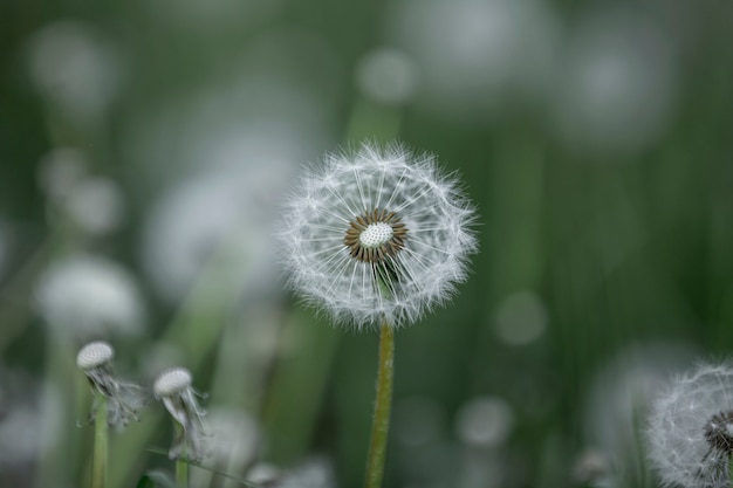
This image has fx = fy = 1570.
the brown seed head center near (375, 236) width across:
1.4 cm
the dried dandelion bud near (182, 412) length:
2.1 cm
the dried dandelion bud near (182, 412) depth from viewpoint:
35.5 cm
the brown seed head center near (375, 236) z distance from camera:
34.9 cm
